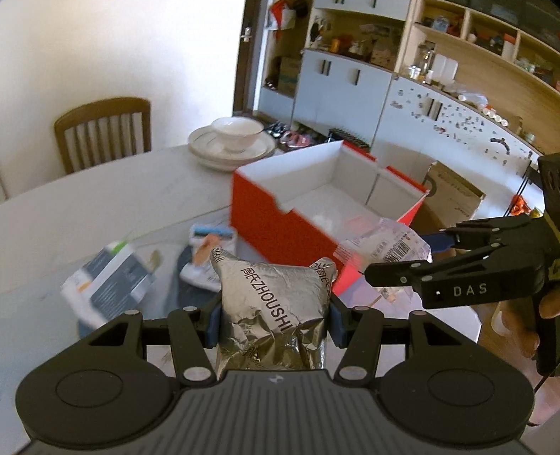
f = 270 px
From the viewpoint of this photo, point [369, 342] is 7 cm away.
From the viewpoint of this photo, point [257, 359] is 10 cm away.
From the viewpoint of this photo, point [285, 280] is 13 cm away.
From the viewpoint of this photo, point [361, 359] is 7 cm away.
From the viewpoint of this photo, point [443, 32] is 126 cm away.
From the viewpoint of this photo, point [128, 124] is 99 cm away.
